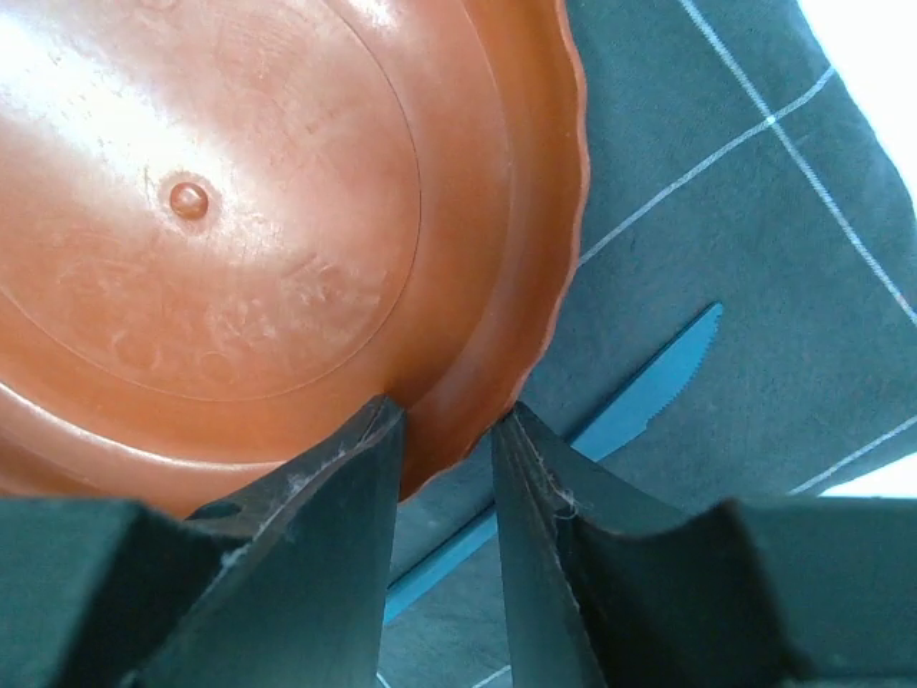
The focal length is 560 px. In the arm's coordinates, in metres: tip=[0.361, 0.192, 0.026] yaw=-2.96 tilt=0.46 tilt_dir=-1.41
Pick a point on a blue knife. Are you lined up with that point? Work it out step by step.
Blue knife: pixel (674, 366)
Spot straight below the gripper: (445, 410)
Gap right in the image ~ 0.060 m
Gap up in the image ~ 0.012 m
Image right, in the arm's axes = (cos(yaw), sin(yaw)) = (cos(-2.96), sin(-2.96)) = (-0.984, -0.181)
Image up, in the arm's axes = (-sin(yaw), cos(yaw)) = (0.181, -0.984)
Move = gap right * image right + gap up * image up = 0.060 * (-0.984, -0.181) + 0.012 * (0.181, -0.984) = (-0.057, -0.023) m
New position = tip + move = (0.361, 0.192) + (-0.057, -0.023) = (0.304, 0.169) m
Length of the move = sqrt((-0.057)**2 + (-0.023)**2) = 0.061 m
Lined up (within 0.02 m)? 0.061 >= 0.02, so no
